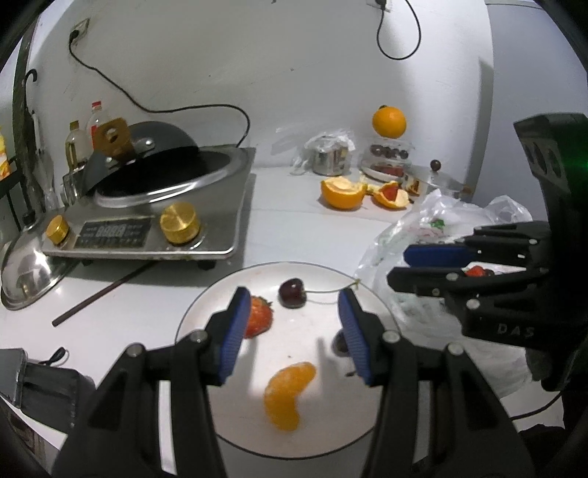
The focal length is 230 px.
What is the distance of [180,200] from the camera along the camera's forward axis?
255 millimetres

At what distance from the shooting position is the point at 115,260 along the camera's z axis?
0.262 metres

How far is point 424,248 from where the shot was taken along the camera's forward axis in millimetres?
152

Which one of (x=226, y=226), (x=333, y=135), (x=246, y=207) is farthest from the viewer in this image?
(x=333, y=135)

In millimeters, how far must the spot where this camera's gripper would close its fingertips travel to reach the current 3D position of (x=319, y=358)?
82

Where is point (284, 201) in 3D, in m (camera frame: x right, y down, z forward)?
(-0.015, -0.072, 0.445)

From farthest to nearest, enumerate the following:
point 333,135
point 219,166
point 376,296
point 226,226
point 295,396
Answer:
point 333,135 > point 219,166 > point 226,226 > point 376,296 > point 295,396

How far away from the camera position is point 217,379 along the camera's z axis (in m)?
0.064

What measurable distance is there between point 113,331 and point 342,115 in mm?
725

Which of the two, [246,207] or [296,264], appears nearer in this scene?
[296,264]

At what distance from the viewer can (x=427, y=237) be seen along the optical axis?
12.26 inches

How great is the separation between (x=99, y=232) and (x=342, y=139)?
21.48 inches

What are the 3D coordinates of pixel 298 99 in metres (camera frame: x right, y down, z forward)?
(0.016, -0.392, 0.556)

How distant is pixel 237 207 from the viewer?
0.791 ft

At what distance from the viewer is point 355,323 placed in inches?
3.54

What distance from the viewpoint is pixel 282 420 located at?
11.6 centimetres

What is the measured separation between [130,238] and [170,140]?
25.3 cm

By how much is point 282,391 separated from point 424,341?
0.148 metres

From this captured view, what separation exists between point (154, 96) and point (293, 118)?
420 millimetres

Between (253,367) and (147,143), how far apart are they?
380mm

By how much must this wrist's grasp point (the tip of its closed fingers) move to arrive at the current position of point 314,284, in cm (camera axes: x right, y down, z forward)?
(2.3, 1.4, 9.9)

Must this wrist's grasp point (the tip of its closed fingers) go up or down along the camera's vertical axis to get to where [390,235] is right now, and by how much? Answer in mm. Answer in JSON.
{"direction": "up", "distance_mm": 37}

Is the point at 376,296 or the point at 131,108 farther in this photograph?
the point at 131,108

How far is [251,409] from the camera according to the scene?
0.129 metres

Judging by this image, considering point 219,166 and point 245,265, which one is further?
point 219,166

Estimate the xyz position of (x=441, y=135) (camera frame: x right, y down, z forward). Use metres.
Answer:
(0.585, -0.400, 0.676)

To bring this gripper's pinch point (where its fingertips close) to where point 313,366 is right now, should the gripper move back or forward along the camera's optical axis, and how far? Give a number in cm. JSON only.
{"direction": "forward", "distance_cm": 2.5}
